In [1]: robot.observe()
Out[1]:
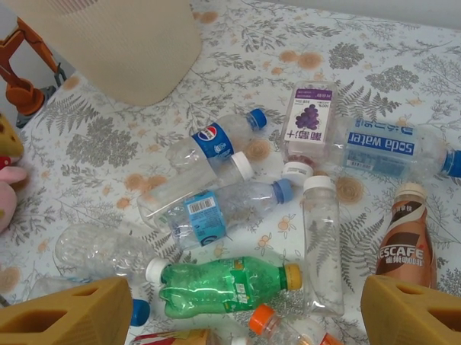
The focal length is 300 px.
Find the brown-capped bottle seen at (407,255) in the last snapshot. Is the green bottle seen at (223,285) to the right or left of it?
left
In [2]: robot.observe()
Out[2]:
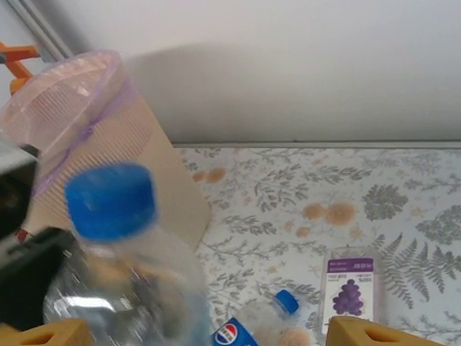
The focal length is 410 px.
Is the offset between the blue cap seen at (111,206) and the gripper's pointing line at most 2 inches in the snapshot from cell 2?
yes
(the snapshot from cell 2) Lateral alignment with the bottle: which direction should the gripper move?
left
